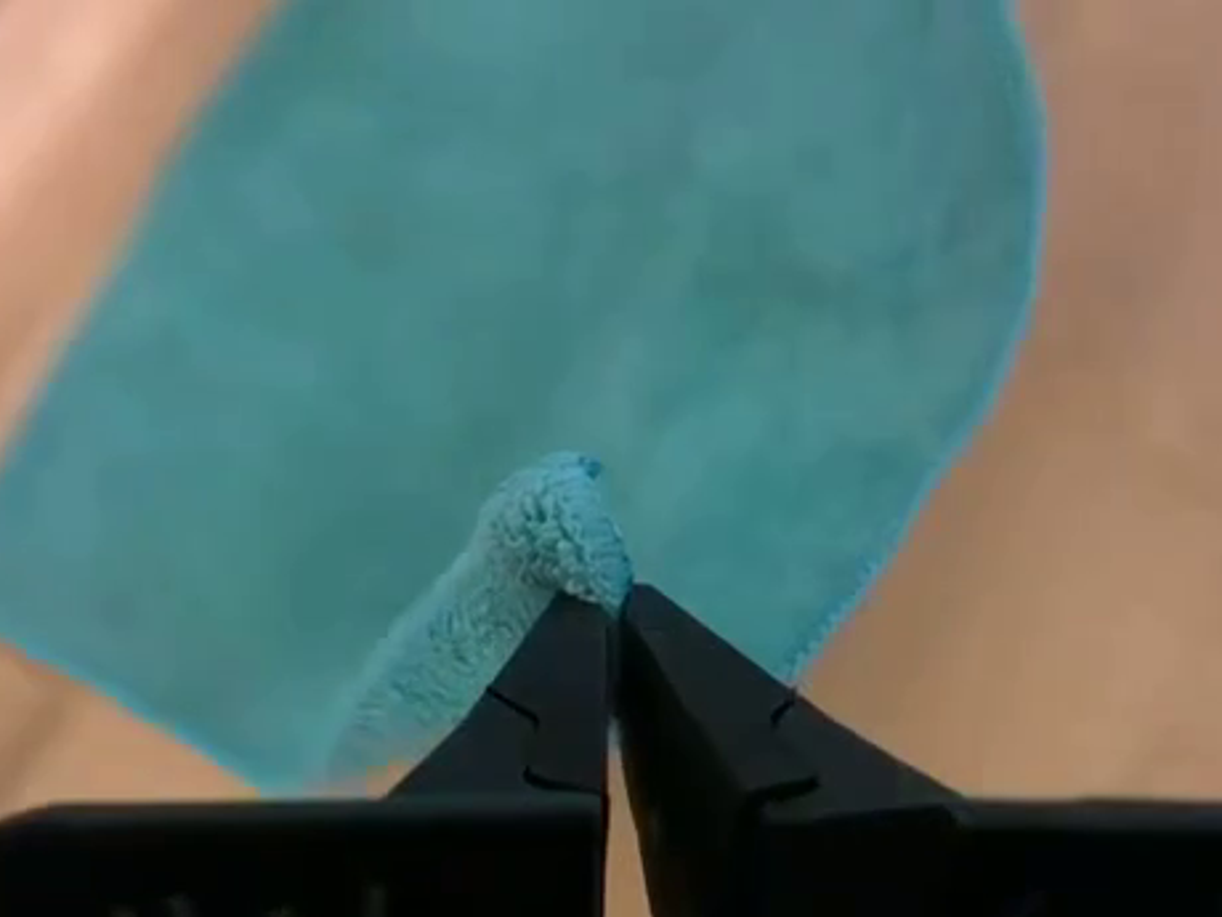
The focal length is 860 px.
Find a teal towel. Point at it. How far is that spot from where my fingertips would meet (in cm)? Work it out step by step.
Where the fingertips would meet: pixel (602, 639), depth ≈ 11.0 cm
Teal towel: pixel (625, 229), depth ≈ 25.1 cm
Forward = object depth - fingertip depth = 25.1 - 11.0 = 14.1 cm
Right of the fingertips ≈ 2.0 cm
Down from the fingertips ≈ -9.5 cm
Total distance = √(forward² + right² + down²) = √(14.1² + 2.0² + (-9.5)²) = 17.1 cm
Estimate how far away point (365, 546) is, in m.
0.242
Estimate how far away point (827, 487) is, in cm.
22.4
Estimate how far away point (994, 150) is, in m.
0.239
